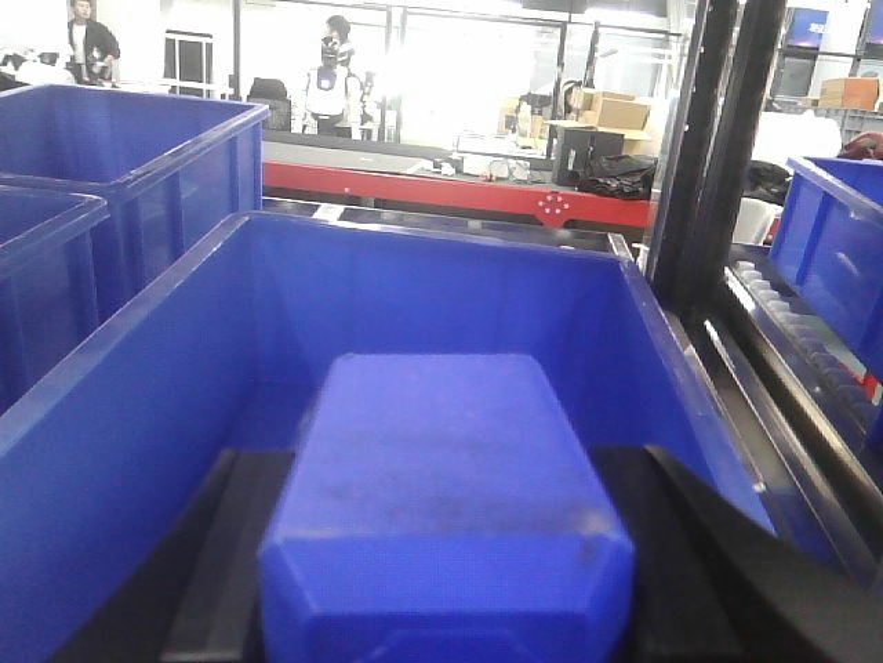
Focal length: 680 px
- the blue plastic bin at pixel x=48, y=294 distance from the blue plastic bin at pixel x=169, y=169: 22.7cm
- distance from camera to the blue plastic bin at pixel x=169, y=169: 73.1cm
